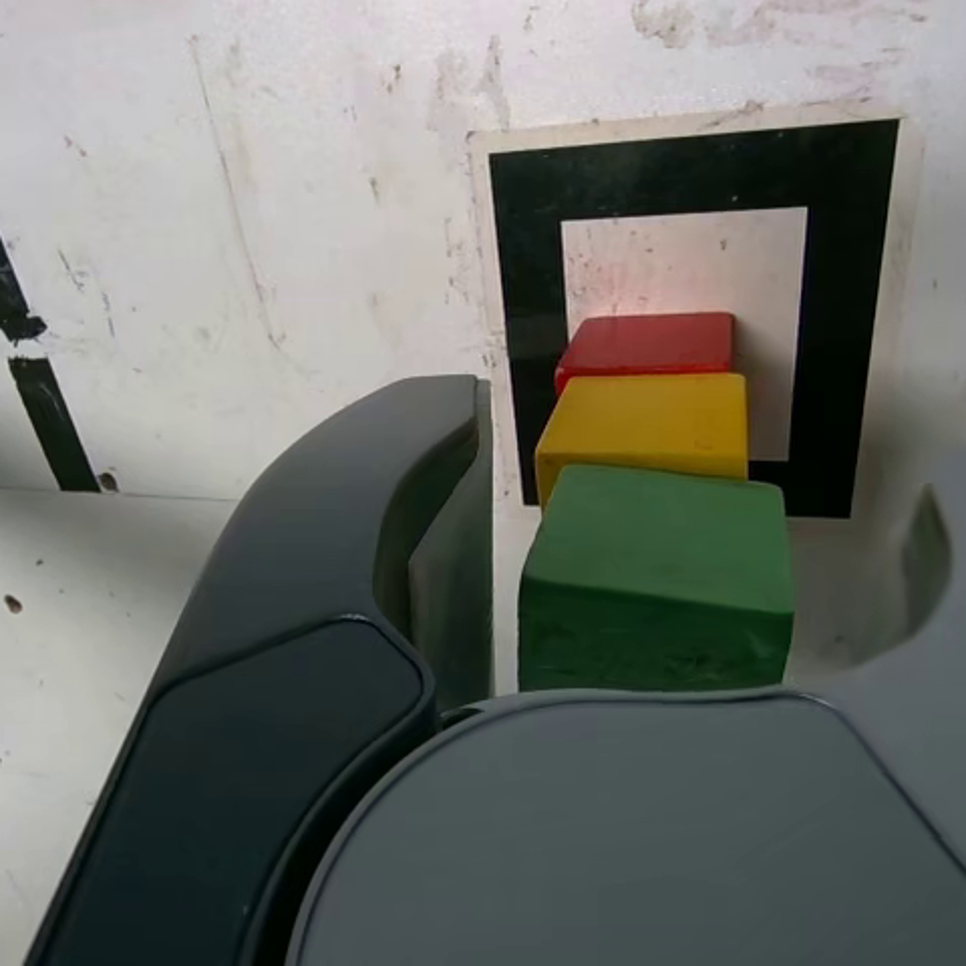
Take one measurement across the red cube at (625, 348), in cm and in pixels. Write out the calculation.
Actual size ≈ 4.2 cm
Endpoints: (562, 357), (732, 335)
Apparent size = sqrt((732 - 562)^2 + (357 - 335)^2) = 171 px
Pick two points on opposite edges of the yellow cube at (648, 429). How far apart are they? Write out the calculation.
Actual size ≈ 4.0 cm
Endpoints: (538, 445), (745, 415)
Apparent size = sqrt((745 - 538)^2 + (445 - 415)^2) = 209 px
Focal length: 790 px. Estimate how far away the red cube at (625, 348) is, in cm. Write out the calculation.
Depth = focal length * actual size / apparent size = 790 * 4.2 / 171 = 19.4 cm
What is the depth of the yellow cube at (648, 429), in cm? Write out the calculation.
Depth = focal length * actual size / apparent size = 790 * 4.0 / 209 = 15.1 cm
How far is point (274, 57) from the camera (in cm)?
20.8
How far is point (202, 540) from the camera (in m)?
0.303
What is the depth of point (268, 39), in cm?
20.6
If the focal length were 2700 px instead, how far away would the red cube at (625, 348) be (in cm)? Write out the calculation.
Depth = focal length * actual size / apparent size = 2700 * 4.2 / 171 = 66.3 cm
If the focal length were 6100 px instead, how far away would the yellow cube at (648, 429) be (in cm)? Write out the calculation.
Depth = focal length * actual size / apparent size = 6100 * 4.0 / 209 = 116.7 cm
